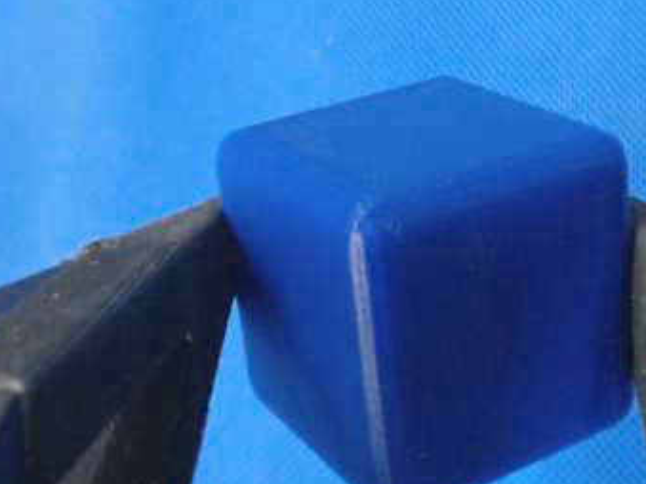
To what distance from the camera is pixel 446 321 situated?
0.120 m

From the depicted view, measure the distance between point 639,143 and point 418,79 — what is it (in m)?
0.046

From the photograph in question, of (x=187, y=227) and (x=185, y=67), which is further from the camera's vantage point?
(x=185, y=67)

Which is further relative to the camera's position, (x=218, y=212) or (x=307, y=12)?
(x=307, y=12)

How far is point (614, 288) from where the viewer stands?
132 mm

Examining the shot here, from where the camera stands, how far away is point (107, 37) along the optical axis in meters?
0.261

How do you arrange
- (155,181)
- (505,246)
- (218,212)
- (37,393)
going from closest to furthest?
(37,393), (505,246), (218,212), (155,181)

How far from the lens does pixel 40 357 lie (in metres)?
0.098

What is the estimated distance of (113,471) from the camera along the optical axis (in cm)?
12.6

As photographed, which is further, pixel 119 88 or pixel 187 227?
pixel 119 88

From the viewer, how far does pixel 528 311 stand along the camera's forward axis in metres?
0.125

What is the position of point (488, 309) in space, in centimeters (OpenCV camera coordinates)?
(1.6, 0.7, 12.2)

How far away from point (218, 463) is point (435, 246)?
12.9 cm

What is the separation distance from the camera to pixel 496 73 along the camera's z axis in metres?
0.244

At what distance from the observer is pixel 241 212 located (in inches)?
5.57

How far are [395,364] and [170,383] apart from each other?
2.7 centimetres

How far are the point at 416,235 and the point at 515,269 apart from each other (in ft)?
0.042

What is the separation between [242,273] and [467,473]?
3.7 cm

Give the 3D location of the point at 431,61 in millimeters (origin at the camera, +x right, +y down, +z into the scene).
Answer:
(22, -36, 247)

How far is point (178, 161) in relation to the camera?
252 mm

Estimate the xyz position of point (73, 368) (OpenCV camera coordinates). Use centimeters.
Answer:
(-1.9, 1.0, 9.9)

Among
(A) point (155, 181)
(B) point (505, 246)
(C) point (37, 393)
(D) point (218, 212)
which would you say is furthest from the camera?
(A) point (155, 181)
